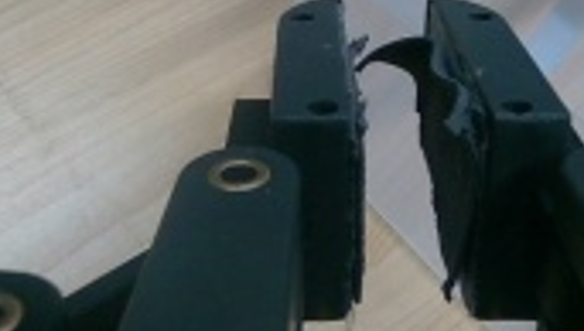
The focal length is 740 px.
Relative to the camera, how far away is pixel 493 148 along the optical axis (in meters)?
0.081

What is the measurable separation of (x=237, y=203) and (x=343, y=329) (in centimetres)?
19.3

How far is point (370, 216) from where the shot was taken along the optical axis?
0.280m

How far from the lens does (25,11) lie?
292mm

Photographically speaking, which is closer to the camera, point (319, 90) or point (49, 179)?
point (319, 90)

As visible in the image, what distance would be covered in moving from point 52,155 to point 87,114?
2.0 cm

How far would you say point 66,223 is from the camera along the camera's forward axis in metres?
0.255

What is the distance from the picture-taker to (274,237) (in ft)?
0.224

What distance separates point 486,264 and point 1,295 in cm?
5.2

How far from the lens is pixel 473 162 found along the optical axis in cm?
8.5

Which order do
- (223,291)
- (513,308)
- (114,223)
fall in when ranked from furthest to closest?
(114,223)
(513,308)
(223,291)

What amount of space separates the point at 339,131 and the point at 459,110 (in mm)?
18

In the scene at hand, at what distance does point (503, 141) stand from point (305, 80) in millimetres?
25

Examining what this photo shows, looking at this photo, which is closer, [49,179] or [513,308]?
[513,308]

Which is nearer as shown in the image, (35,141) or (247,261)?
(247,261)

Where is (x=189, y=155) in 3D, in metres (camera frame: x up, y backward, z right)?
(0.004, -0.277, -0.037)

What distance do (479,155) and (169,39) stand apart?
233mm

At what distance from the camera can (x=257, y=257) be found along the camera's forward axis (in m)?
0.066

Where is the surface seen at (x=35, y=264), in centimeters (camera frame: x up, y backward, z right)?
(-3.1, -24.6, -8.1)

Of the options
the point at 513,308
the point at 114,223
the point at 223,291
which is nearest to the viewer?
the point at 223,291

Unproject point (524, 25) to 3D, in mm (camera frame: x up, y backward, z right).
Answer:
(68, -350, 113)

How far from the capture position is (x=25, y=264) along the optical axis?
0.806 feet

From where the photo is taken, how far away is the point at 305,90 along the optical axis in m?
0.090
